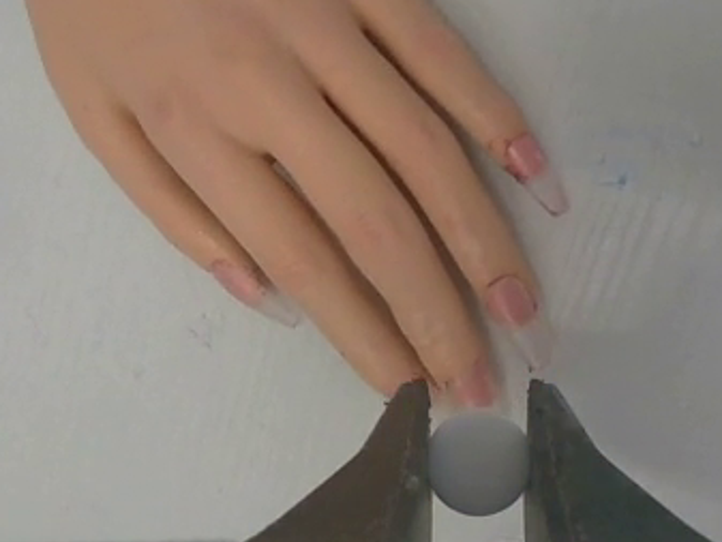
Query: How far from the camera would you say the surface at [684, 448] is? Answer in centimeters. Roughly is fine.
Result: 18 centimeters.
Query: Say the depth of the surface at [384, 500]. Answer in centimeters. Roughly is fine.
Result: Close to 9 centimeters.
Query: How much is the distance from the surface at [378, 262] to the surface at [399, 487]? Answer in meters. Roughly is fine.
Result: Roughly 0.10 meters in a straight line.
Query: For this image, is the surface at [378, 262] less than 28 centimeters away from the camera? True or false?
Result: True
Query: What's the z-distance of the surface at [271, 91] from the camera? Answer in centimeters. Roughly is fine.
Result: The camera is 19 centimeters from the surface at [271, 91].
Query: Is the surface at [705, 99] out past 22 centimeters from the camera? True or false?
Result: False
